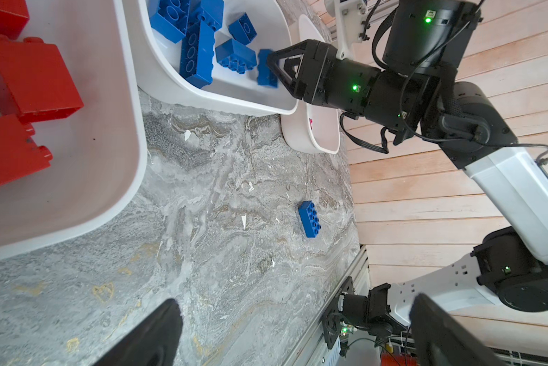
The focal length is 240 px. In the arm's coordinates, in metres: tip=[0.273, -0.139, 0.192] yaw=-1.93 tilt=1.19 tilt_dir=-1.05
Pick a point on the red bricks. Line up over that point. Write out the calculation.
Red bricks: pixel (30, 75)
Spot straight below the gripper: (95, 287)
Gap right in the image ≈ -0.073 m
Gap up in the image ≈ 0.117 m
Image right, in the arm's axes = (cos(yaw), sin(yaw)) = (cos(-1.93), sin(-1.93)) = (-0.352, -0.936)
Image up, in the arm's axes = (-sin(yaw), cos(yaw)) = (0.936, -0.352)
Move = gap right × image right + gap up × image up = -0.073 × (-0.352, -0.936) + 0.117 × (0.936, -0.352) = (0.135, 0.027) m
Target = tip + move = (0.273, -0.139) + (0.135, 0.027) = (0.408, -0.112) m
Length of the move = √(0.135² + 0.027²) = 0.138 m
Lined up before moving (within 0.02 m)? 0.138 ≥ 0.02, so no
